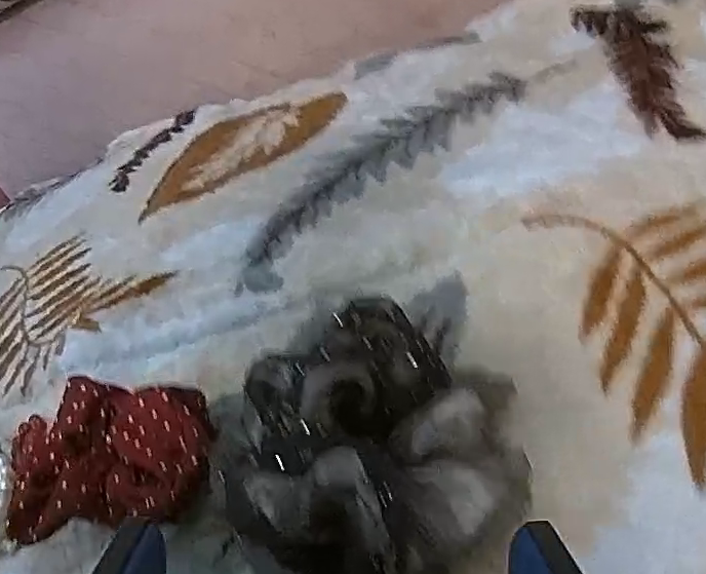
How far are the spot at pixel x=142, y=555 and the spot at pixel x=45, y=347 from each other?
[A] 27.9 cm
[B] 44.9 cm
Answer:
A
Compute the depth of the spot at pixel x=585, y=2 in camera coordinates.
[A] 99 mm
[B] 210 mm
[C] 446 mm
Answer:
C
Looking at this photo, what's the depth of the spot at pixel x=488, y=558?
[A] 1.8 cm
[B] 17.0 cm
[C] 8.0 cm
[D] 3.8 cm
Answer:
B
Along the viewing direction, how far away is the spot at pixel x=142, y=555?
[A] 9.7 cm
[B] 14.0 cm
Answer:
A
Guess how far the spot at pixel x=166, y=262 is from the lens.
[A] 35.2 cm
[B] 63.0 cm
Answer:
A
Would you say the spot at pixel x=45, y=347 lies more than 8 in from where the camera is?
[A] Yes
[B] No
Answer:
A
